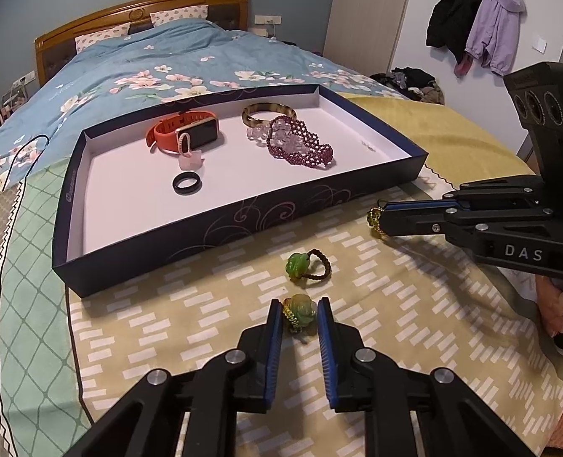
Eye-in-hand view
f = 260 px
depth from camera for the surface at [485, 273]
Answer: 0.158 m
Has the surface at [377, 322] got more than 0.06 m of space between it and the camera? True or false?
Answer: true
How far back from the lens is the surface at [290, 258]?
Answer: 0.143 m
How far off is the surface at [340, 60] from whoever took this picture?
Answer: 2.073 m
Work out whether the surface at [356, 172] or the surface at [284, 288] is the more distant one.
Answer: the surface at [356, 172]
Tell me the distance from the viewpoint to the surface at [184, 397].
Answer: 0.064 m
